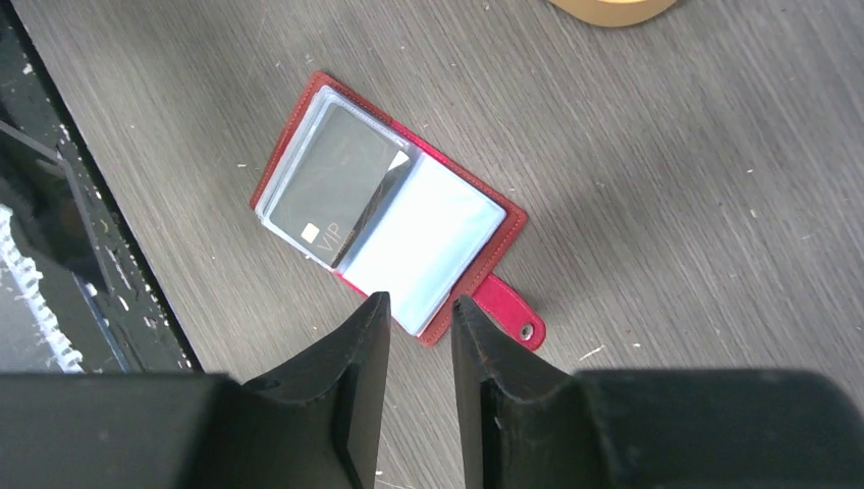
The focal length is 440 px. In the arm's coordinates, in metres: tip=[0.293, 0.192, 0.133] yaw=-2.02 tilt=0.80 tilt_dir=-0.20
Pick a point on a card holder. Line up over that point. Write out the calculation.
Card holder: pixel (427, 241)
Spot straight below the gripper: (467, 262)
Gap right in the picture ~ -0.024 m
Gap up in the picture ~ 0.012 m
Picture right, in the arm's axes = (cos(yaw), sin(yaw)) = (cos(-2.02), sin(-2.02)) = (-0.434, -0.901)
Picture up, in the arm's axes = (-sin(yaw), cos(yaw)) = (0.901, -0.434)
Move = gap right * picture right + gap up * picture up = -0.024 * (-0.434, -0.901) + 0.012 * (0.901, -0.434) = (0.021, 0.016) m
New position = tip + move = (0.293, 0.192) + (0.021, 0.016) = (0.314, 0.208) m
Distance to move = sqrt(0.021**2 + 0.016**2) = 0.026 m
Lined up before the move (within 0.02 m)? 0.026 >= 0.02, so no
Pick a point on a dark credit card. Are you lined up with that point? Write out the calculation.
Dark credit card: pixel (337, 187)
Spot straight below the gripper: (467, 262)
Gap right in the picture ~ -0.079 m
Gap up in the picture ~ 0.043 m
Picture right, in the arm's axes = (cos(yaw), sin(yaw)) = (cos(-2.02), sin(-2.02)) = (-0.434, -0.901)
Picture up, in the arm's axes = (-sin(yaw), cos(yaw)) = (0.901, -0.434)
Move = gap right * picture right + gap up * picture up = -0.079 * (-0.434, -0.901) + 0.043 * (0.901, -0.434) = (0.073, 0.053) m
New position = tip + move = (0.293, 0.192) + (0.073, 0.053) = (0.366, 0.245) m
Distance to move = sqrt(0.073**2 + 0.053**2) = 0.090 m
Lined up (within 0.02 m)? 0.090 >= 0.02, so no
